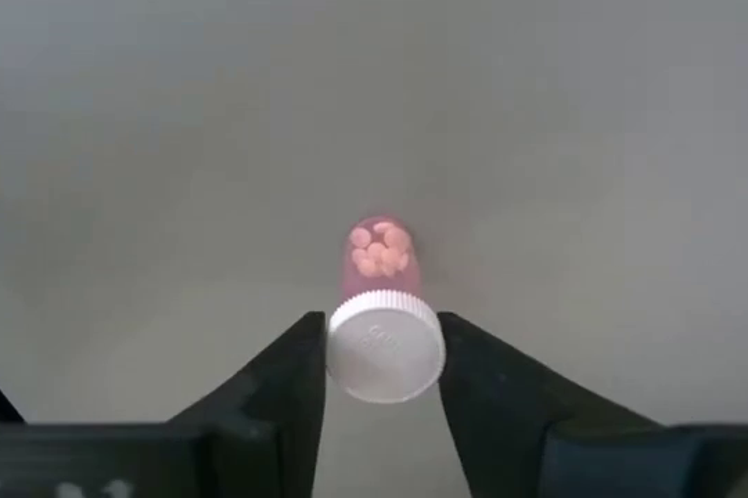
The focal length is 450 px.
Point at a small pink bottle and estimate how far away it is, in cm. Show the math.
Position in the image: (384, 329)
Endpoints: (335, 309), (432, 309)
Apparent span = 432 - 335 = 97 px
Actual span ≈ 2.1 cm
Depth = focal length · actual span / apparent span = 450 · 2.1 / 97 = 9.7 cm
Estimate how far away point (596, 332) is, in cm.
16.3
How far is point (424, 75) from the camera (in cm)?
13.0
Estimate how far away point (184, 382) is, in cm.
18.4
